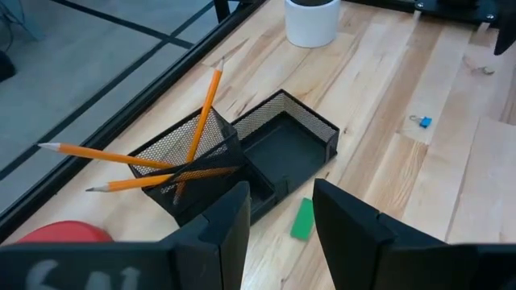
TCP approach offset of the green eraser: 0.15 m
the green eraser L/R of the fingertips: right
